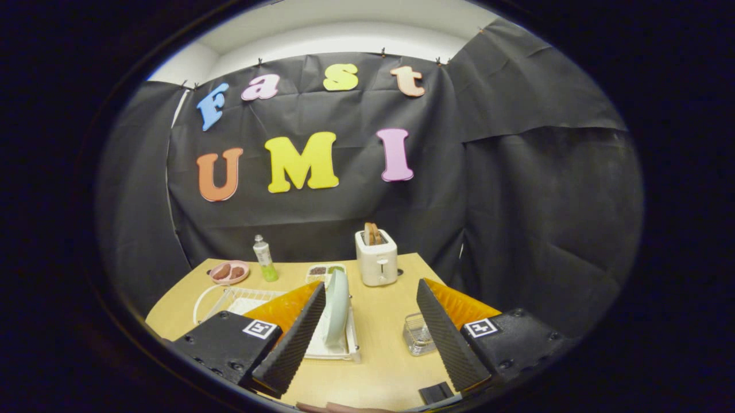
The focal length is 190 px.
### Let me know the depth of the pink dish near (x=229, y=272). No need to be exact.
58 centimetres.

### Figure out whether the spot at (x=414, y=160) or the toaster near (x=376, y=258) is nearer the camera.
The toaster near (x=376, y=258).

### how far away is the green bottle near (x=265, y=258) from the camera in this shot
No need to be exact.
59 centimetres.

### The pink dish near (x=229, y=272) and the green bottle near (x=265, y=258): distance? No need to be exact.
25 centimetres.

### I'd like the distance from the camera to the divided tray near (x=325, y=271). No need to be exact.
71 centimetres.

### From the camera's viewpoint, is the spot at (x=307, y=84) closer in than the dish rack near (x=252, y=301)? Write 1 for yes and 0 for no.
0

